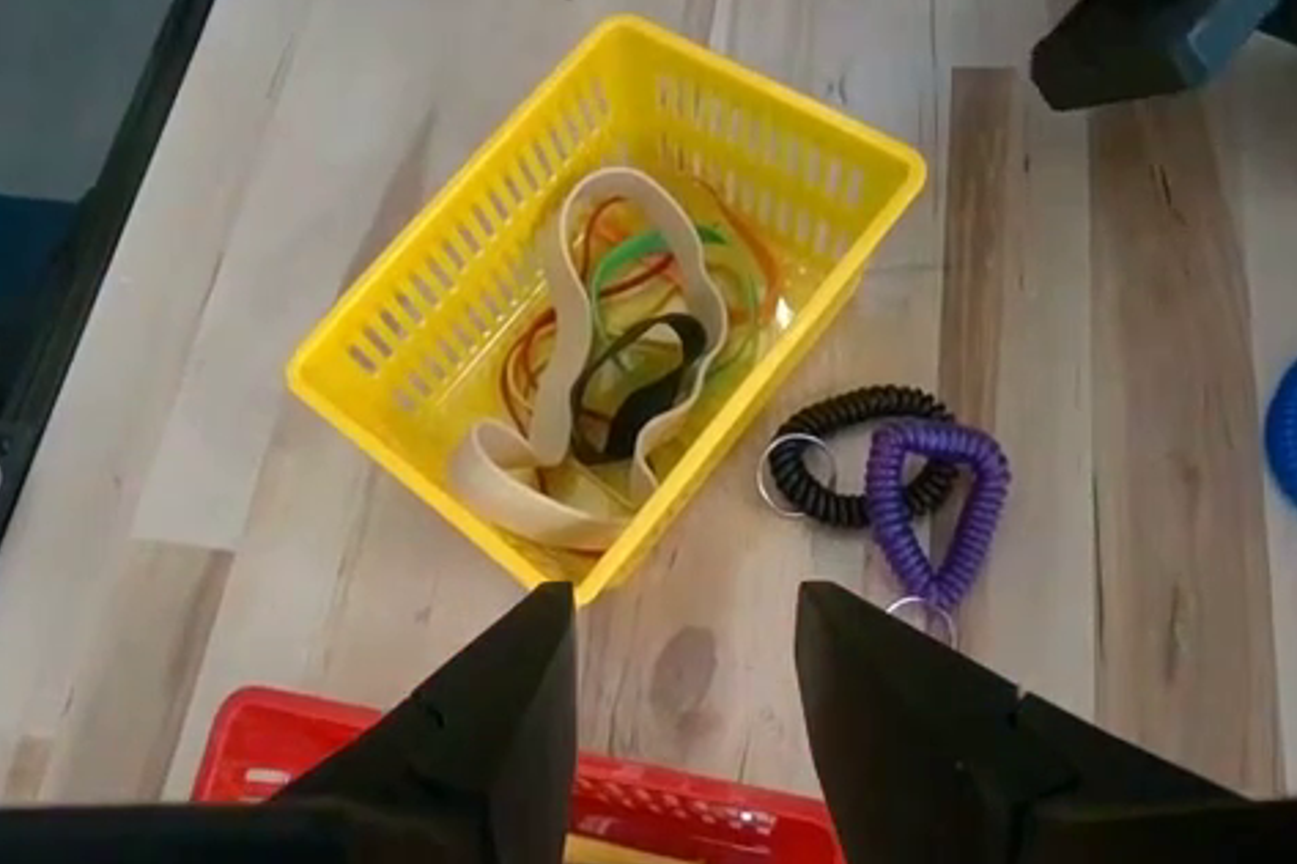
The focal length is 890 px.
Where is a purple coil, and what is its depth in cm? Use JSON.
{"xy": [925, 437], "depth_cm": 24.7}
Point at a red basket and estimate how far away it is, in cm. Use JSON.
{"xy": [755, 832], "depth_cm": 20.0}
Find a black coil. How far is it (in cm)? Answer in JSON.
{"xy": [870, 404], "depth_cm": 26.7}
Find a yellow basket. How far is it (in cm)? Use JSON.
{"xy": [645, 102], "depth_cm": 28.4}
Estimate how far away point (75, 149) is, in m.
1.550
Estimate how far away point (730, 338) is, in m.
0.281
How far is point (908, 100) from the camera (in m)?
0.310
